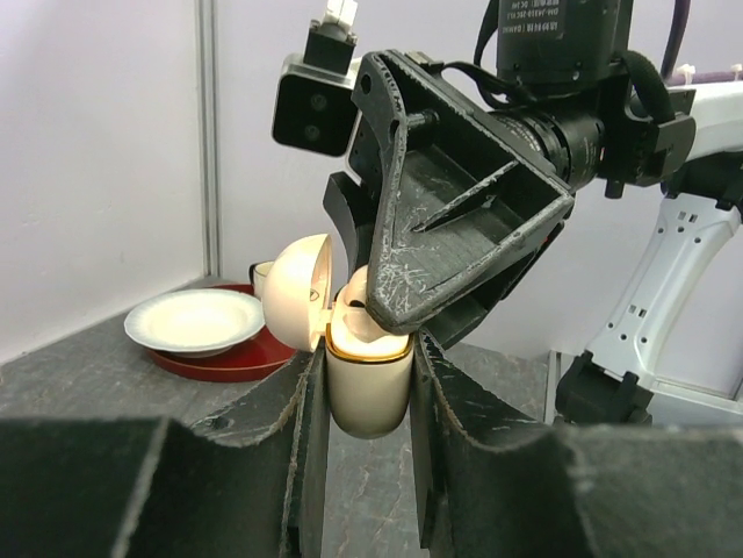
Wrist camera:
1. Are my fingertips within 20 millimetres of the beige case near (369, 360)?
no
